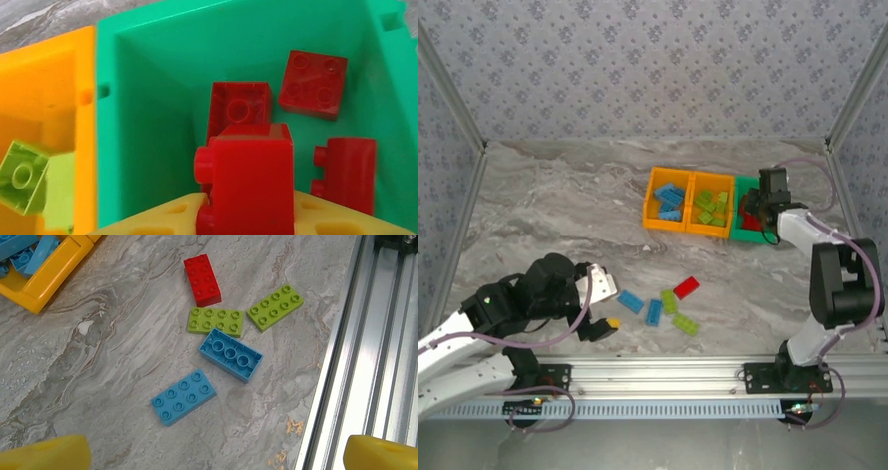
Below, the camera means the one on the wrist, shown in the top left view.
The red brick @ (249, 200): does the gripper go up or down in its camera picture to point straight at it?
Up.

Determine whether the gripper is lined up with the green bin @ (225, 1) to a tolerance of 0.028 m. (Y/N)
N.

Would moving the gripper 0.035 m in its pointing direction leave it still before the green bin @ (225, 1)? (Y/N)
Y.

